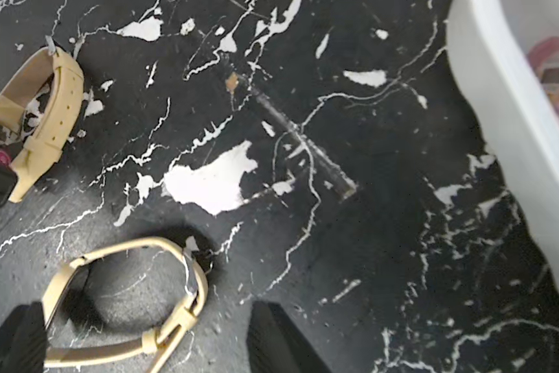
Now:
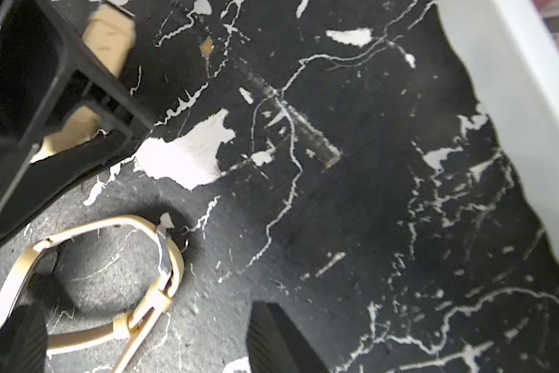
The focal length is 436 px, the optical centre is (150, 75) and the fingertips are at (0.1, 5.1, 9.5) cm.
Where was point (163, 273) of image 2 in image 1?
[189, 292]
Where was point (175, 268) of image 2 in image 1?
[201, 289]
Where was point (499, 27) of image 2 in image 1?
[497, 79]
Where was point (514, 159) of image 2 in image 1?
[519, 198]
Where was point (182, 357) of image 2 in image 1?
out of view
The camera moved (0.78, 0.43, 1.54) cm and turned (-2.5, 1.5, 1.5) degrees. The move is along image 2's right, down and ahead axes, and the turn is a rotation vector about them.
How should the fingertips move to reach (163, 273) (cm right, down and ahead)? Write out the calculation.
Same point in image 1: (189, 292)
Lens distortion: small
Corrected for the turn = (189, 292) rotated by (2.5, -1.5, -1.5) degrees = (182, 267)
Parallax in x = 182 − 163 = 19 px
Pixels from centre = 182 − 150 = 32 px
Depth = (focal length × move right − pixels from centre × move ahead) ÷ parallax = (436 × 0.78 − 32 × 1.54) ÷ 19 = (340.08 − 49.28) ÷ 19 = 290.8 ÷ 19 = 15.3 cm
Right of the camera ≈ 0.4 cm
Down from the camera ≈ 6.5 cm
From the fingertips = (right, down, depth) − fingertips = (0.4, 6.5, 15.3) − (0.1, 5.1, 9.5) = (0.3, 1.4, 5.8) cm
Would closing now pinch that exact spot? no
